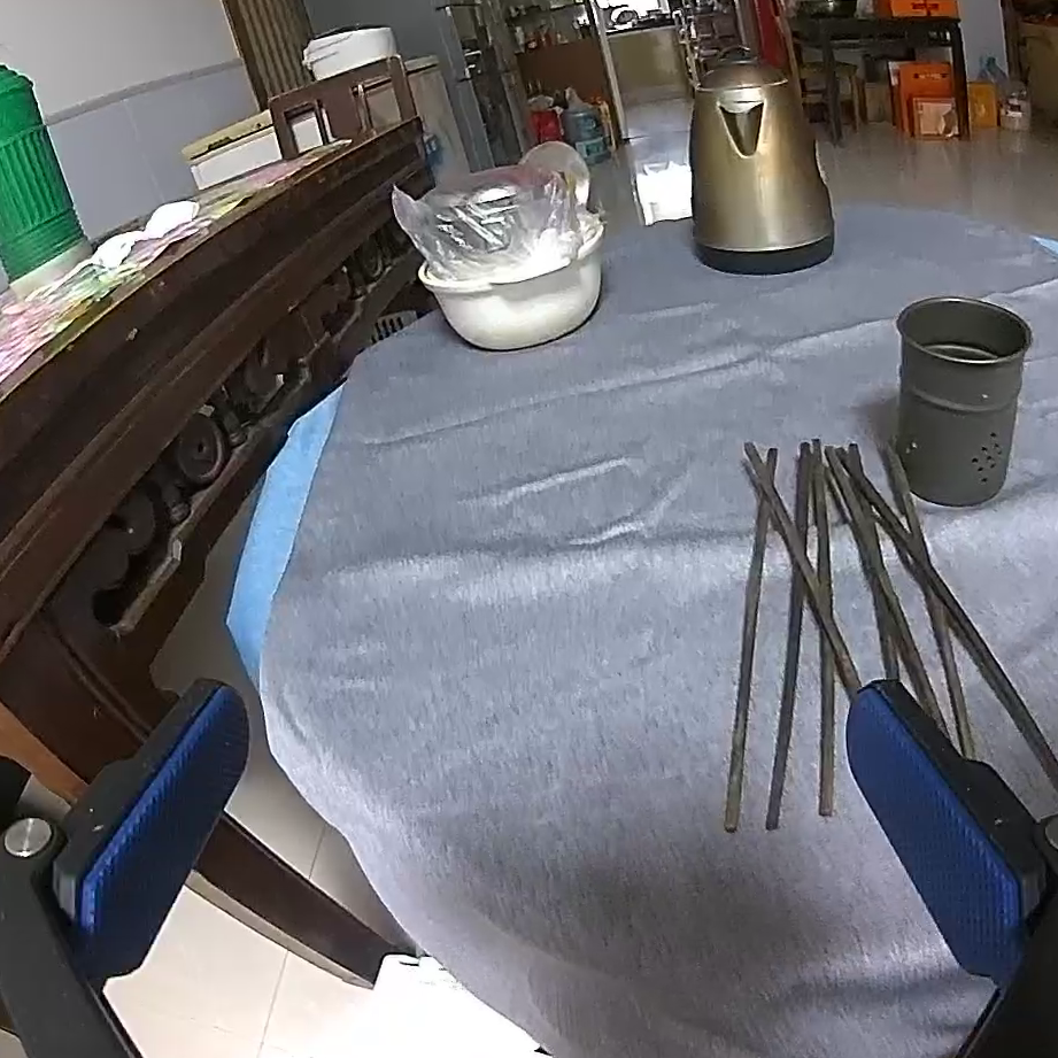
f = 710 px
(1) Which way, left or right, should the robot turn its wrist to bring the brass-coloured kettle located at 758,190 to the middle of the picture?
Solution: right
(2) Which way should the brass-coloured kettle located at 758,190 slide to reach the nearer side edge of the photo, right or left?
Solution: right
(3) Panning which way, right or left, would bring the dark grey perforated utensil holder located at 962,381 through the centre of the view before it exits?
Solution: right
